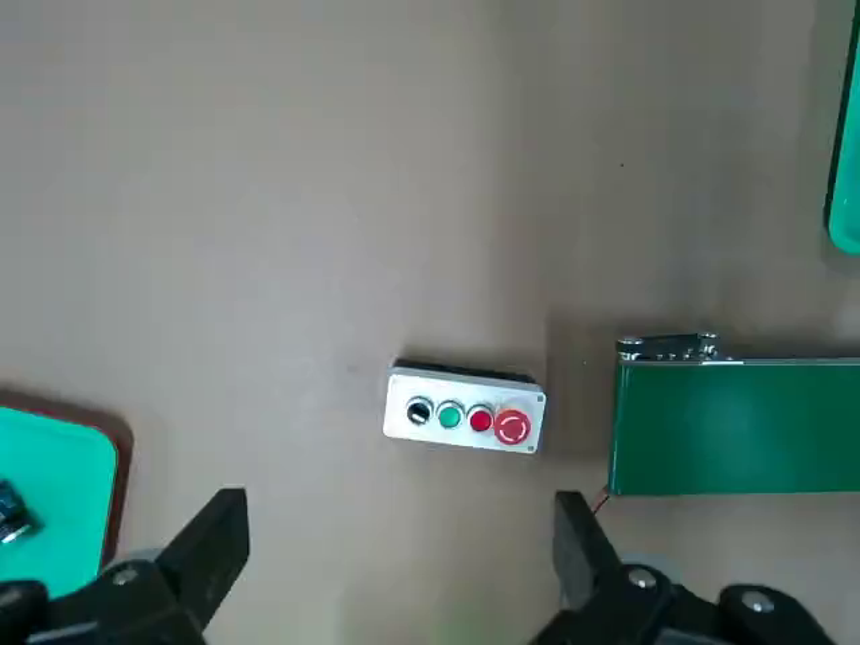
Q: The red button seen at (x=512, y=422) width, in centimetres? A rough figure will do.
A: About 4 centimetres
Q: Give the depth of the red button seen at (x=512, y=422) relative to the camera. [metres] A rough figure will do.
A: About 0.55 metres
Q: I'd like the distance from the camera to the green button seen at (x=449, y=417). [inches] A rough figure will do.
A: About 22 inches
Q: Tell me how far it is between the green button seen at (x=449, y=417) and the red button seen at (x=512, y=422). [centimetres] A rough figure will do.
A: About 7 centimetres
